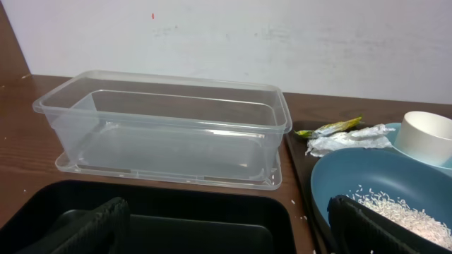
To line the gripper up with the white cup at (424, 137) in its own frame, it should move 26.4cm right and 7.3cm down.
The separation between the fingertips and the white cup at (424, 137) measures 33.7cm.
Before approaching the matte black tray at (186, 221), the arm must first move 4.9cm left and 14.7cm down.
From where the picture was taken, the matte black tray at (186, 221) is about 27.0cm away.
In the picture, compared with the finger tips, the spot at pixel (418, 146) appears higher.
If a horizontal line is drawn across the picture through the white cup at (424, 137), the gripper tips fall below it.
